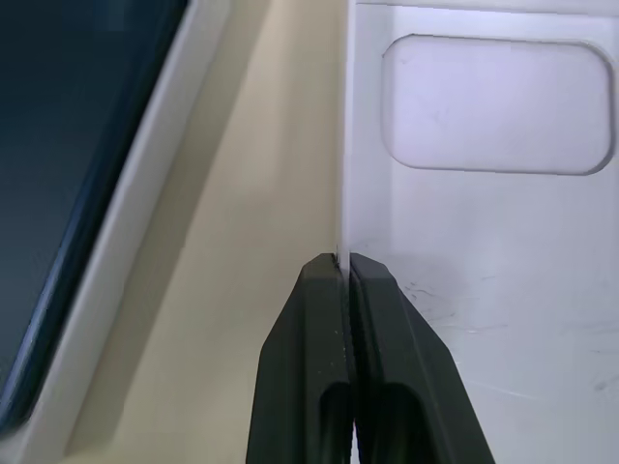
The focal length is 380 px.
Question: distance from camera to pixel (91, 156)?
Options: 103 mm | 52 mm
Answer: 103 mm

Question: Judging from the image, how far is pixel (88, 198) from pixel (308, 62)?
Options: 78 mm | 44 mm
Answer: 78 mm

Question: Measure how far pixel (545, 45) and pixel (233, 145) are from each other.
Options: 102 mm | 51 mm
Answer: 102 mm

